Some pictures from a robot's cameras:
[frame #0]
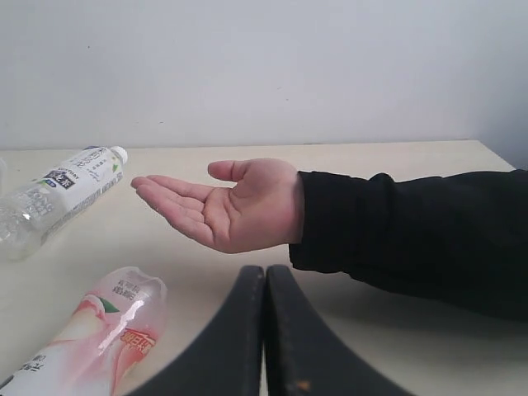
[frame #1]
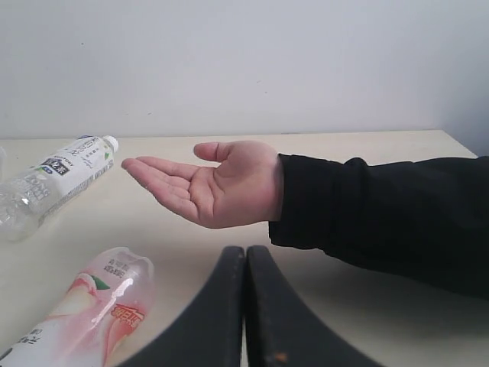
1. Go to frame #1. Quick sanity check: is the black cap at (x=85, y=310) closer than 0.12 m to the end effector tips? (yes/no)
No
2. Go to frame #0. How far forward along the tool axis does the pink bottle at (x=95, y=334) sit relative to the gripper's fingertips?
Something like 0.113 m.
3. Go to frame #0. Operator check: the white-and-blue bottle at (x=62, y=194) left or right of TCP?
From what I can see, left.
